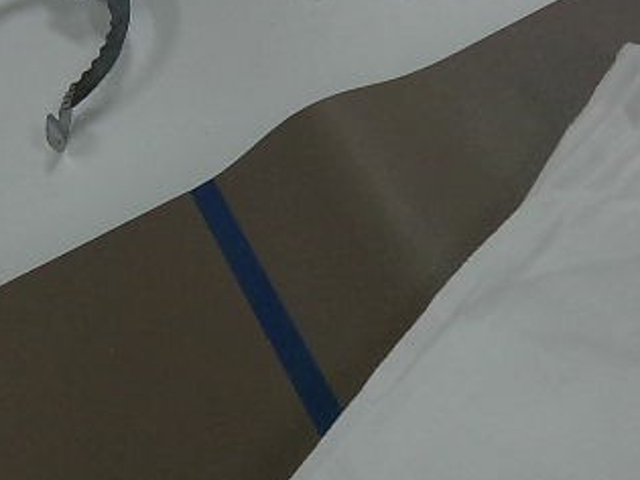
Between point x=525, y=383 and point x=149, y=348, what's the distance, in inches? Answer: Around 4.9 inches.
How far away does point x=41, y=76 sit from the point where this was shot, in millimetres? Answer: 550 millimetres.
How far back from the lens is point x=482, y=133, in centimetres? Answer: I'd say 34.5 centimetres.
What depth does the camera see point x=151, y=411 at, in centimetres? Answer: Looks like 30.8 centimetres.
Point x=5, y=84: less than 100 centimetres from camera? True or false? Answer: true
